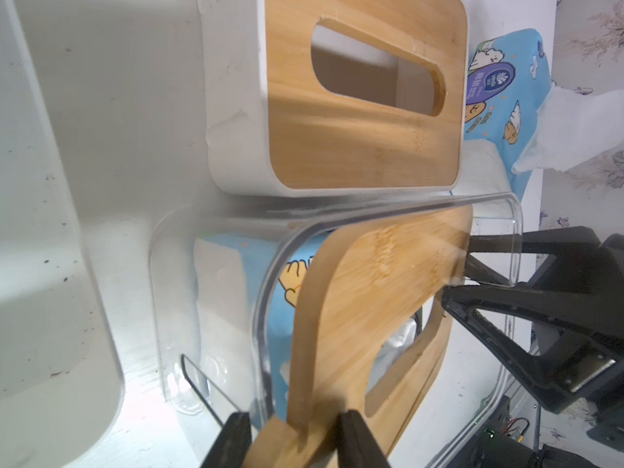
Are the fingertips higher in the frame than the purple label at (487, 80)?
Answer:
No.
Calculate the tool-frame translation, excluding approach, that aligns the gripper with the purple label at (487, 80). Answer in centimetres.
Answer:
Right by 18cm; up by 9cm.
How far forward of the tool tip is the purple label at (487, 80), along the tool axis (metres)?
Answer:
0.27m.
